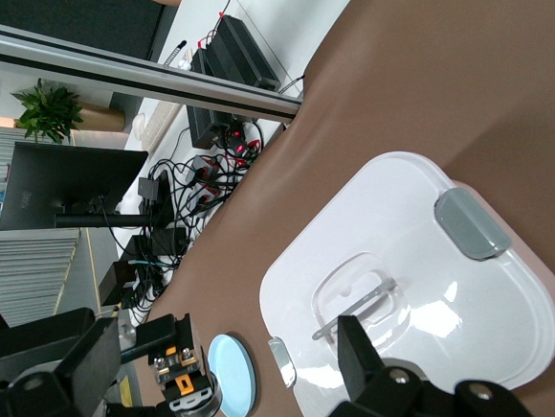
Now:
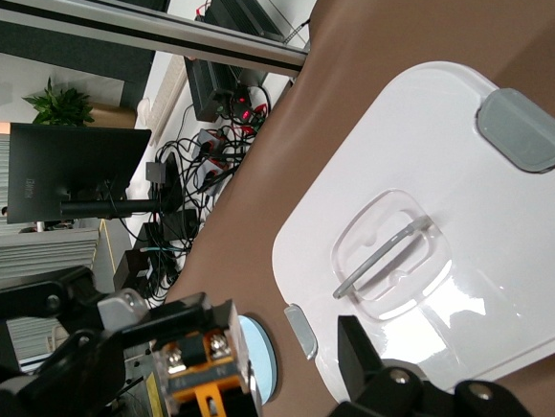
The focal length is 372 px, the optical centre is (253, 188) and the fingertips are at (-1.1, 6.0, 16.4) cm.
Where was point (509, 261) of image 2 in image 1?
[453, 326]
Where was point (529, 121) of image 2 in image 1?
[473, 219]
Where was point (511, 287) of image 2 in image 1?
[453, 347]
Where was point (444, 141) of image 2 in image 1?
[409, 220]
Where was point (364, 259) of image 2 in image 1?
[341, 308]
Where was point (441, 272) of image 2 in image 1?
[401, 326]
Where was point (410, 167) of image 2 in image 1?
[381, 236]
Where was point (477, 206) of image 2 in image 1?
[432, 278]
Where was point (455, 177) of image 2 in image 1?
[417, 252]
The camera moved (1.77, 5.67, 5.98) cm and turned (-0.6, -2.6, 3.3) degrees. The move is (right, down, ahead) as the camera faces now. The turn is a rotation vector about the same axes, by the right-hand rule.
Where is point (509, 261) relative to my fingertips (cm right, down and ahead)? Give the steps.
Same point in image 1: (453, 326)
Lens distortion: small
Without the rotation = (453, 326) rotated by (0.6, 2.6, -3.3) degrees = (482, 313)
Shift in y = 313 − 261 = 52 px
Pixels from centre = 313 − 188 = 125 px
Depth = (focal length × move down − pixels from centre × move ahead) / shift = (372 × 5.67 − 125 × 5.98) / 52 = (2109.24 − 747.5) / 52 = 1361.74 / 52 = 26.2 cm
Right of the camera ≈ 18.3 cm
Down from the camera ≈ 5.2 cm
From the fingertips = (right, down, depth) − fingertips = (18.3, 5.2, 26.2) − (-1.1, 6.0, 16.4) = (19.4, -0.8, 9.8) cm
Is that point where the fingertips would close? no
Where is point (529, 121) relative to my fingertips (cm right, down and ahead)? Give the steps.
Same point in image 1: (473, 219)
Lens distortion: small
Without the rotation = (473, 219) rotated by (0.6, 2.6, -3.3) degrees = (498, 202)
Shift in y = 202 − 121 = 81 px
Pixels from centre = 202 − 188 = 14 px
Depth = (focal length × move down − pixels from centre × move ahead) / shift = (372 × 5.67 − 14 × 5.98) / 81 = (2109.24 − 83.72) / 81 = 2025.52 / 81 = 25.0 cm
Right of the camera ≈ 18.8 cm
Down from the camera ≈ -4.6 cm
From the fingertips = (right, down, depth) − fingertips = (18.8, -4.6, 25.0) − (-1.1, 6.0, 16.4) = (19.9, -10.6, 8.6) cm
Is that point where the fingertips would close? no
